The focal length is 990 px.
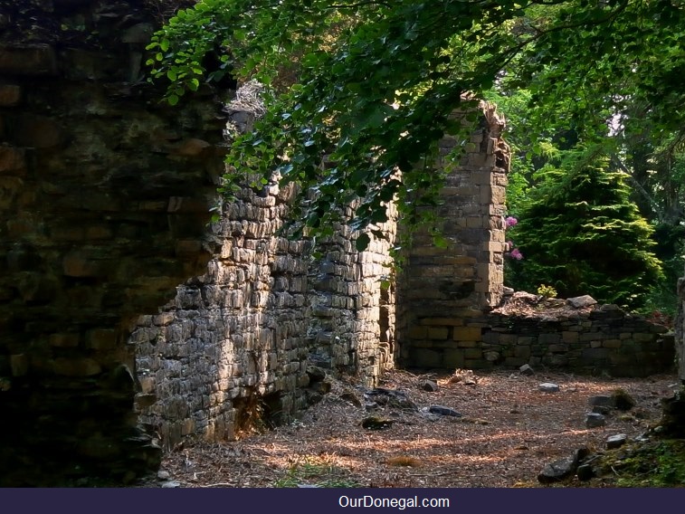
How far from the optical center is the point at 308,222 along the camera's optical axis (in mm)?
5341

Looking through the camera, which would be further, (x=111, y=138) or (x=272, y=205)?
(x=272, y=205)

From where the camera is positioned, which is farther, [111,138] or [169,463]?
[169,463]

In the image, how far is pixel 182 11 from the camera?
5776 millimetres

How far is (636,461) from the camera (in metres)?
6.97

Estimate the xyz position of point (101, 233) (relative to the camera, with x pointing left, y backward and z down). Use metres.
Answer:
(1.43, -5.96, -0.14)

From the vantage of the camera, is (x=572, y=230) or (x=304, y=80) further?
(x=572, y=230)

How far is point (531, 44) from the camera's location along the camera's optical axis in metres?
7.71

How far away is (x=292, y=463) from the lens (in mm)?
8021

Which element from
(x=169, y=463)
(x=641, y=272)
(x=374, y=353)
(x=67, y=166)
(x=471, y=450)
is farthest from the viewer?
(x=641, y=272)

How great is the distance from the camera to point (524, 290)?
75.3 ft

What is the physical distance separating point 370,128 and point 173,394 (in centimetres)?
321

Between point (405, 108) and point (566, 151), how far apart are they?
17479 mm

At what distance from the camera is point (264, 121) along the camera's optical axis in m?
6.44

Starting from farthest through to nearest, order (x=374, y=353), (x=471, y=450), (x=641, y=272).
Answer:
(x=641, y=272) > (x=374, y=353) > (x=471, y=450)

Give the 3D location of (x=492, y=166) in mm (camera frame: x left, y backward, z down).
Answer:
(-2766, -18035, -1659)

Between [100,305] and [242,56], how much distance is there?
1.78 meters

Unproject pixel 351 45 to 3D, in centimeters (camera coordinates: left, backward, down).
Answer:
(-5, -550, -118)

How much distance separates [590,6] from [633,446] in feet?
10.7

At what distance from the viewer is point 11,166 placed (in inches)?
227

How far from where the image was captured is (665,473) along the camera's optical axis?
667 centimetres

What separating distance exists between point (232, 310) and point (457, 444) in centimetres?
256

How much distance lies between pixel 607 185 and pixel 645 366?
674cm
